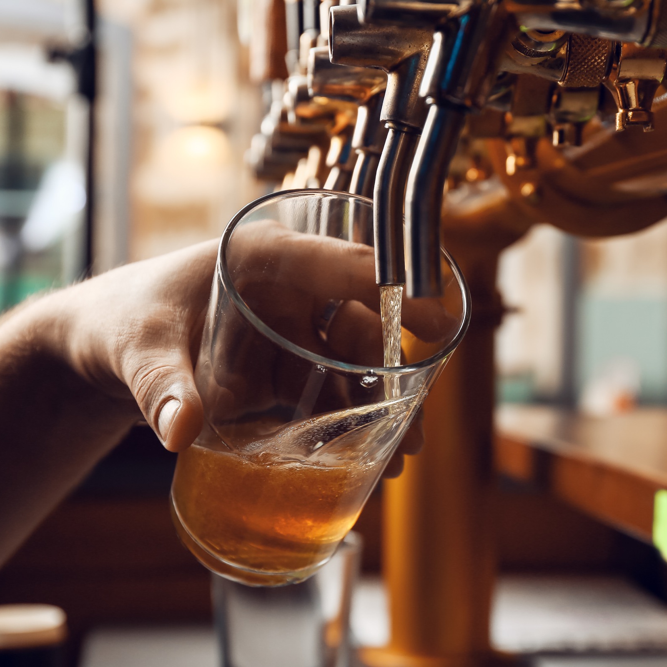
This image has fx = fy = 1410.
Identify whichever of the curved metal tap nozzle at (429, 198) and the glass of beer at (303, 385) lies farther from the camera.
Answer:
The glass of beer.
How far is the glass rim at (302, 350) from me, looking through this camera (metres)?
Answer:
0.49m.
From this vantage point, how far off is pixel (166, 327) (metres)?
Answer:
0.58m.
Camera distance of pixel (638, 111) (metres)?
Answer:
0.49m.
